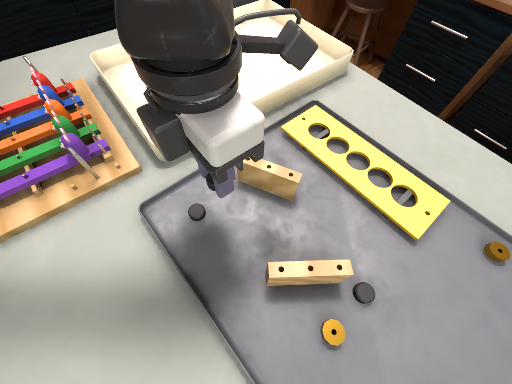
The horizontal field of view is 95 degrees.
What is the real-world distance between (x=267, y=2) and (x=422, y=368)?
862mm

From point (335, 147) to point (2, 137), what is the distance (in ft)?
1.998

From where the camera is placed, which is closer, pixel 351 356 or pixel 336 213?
pixel 351 356

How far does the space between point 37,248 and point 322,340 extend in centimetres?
41.4

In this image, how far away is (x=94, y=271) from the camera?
1.076ft

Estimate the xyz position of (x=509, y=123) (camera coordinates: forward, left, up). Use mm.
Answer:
(1261, -1353, 366)

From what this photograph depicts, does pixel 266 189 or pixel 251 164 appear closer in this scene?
pixel 251 164

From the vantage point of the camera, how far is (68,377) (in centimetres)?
26.9

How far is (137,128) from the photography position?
45.6 centimetres

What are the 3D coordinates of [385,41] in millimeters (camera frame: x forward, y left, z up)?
(1906, -1045, 1215)

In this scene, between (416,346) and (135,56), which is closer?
(135,56)

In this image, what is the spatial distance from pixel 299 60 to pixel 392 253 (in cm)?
30.6

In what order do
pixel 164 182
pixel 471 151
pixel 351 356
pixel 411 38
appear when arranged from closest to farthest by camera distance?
pixel 351 356 < pixel 164 182 < pixel 471 151 < pixel 411 38

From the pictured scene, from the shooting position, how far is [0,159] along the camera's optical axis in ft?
1.312

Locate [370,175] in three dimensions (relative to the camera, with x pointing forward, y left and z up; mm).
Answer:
(422, -205, 29)

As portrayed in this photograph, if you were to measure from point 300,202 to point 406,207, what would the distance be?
6.45 inches

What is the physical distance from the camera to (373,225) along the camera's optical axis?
14.66 inches

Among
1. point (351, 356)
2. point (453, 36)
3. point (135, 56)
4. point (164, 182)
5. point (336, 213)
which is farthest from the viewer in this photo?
point (453, 36)

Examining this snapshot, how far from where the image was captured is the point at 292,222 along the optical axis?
371mm

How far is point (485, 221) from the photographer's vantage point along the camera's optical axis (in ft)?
1.220

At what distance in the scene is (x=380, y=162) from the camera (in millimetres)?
415

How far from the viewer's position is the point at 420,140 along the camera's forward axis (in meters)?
0.475

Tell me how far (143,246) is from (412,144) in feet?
1.712
